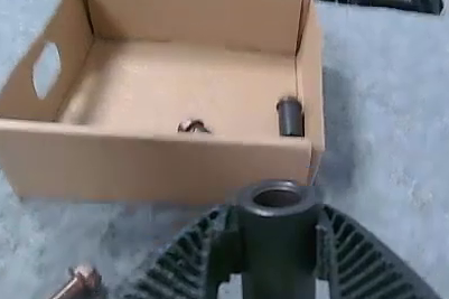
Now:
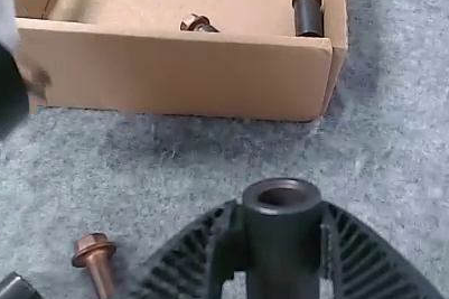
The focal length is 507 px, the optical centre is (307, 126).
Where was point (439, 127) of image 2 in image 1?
[409, 215]
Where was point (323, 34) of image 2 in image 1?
[303, 134]
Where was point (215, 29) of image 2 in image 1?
[208, 131]
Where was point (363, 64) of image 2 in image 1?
[339, 160]
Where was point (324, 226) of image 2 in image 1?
on the gripper
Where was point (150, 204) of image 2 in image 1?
hidden
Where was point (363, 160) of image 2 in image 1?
hidden
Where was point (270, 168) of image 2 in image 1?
hidden
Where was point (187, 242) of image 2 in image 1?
on the gripper
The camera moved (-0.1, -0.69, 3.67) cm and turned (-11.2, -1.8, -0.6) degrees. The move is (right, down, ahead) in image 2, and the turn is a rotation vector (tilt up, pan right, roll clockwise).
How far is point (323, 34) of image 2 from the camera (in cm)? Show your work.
In image 1: (303, 134)
Lens distortion: small
Corrected for the turn = (303, 134) rotated by (11.2, 1.8, 0.6) degrees = (319, 34)
Disparity in x = 319 − 323 = -4 px, too small to triangulate
Depth by eye ≈ 30.8 cm
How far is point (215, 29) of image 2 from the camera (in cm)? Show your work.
In image 1: (208, 131)
Lens distortion: small
Corrected for the turn = (208, 131) rotated by (11.2, 1.8, 0.6) degrees = (223, 30)
Disparity in x = 223 − 215 = 8 px, too small to triangulate
Depth by eye ≈ 31.1 cm
